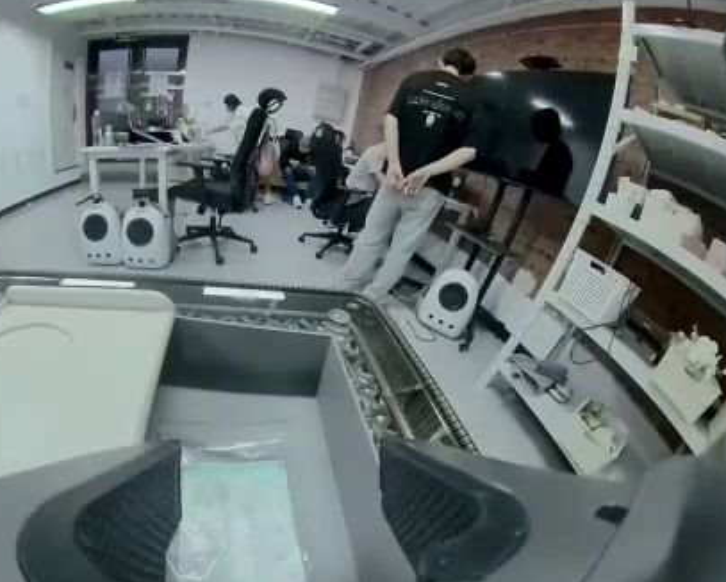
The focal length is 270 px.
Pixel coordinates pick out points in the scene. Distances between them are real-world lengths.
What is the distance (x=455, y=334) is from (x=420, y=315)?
269 millimetres

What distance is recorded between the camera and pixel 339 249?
2681mm

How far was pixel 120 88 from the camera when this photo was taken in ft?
8.601

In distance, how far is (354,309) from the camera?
41.5cm

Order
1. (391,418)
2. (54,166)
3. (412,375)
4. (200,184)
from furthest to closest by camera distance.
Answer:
(54,166) → (200,184) → (412,375) → (391,418)

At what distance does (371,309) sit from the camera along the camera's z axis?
1.392 feet

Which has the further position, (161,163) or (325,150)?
(325,150)

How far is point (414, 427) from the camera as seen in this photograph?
0.261 meters

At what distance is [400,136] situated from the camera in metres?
1.332

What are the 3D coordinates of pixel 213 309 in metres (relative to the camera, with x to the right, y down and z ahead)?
(-0.194, 0.023, 0.312)

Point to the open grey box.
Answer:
(252,365)

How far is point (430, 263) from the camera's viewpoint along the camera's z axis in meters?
2.921

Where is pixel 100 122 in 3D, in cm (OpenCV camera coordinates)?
(-154.3, -115.5, 102.4)

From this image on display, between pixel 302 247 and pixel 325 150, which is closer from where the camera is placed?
pixel 325 150

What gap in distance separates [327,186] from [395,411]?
2122 mm

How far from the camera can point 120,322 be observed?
5.29 inches

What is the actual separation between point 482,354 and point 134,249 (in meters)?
2.346

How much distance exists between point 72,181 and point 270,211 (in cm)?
348.2
